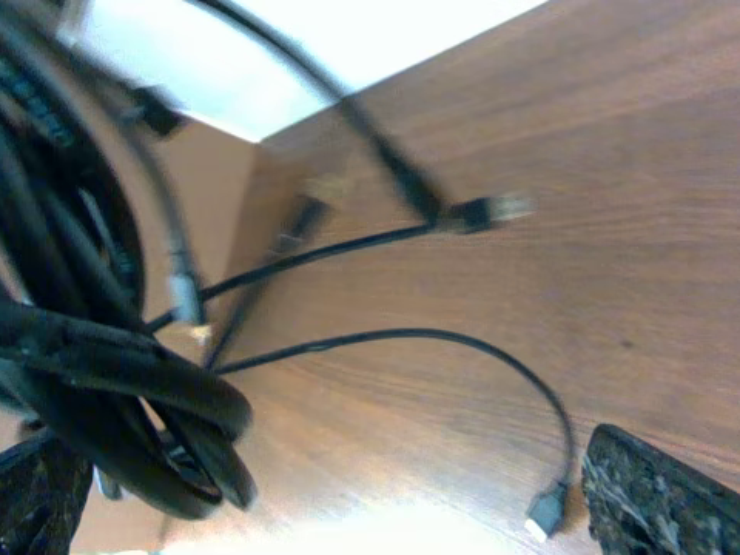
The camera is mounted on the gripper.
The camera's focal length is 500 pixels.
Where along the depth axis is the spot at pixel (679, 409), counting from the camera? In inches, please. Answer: 12.8
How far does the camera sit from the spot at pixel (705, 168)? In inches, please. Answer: 13.7
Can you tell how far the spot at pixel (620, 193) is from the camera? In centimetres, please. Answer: 39.0
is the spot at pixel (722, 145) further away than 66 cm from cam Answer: No.
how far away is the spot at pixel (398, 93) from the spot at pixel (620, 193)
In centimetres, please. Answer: 36.1
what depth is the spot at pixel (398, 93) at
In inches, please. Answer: 26.1
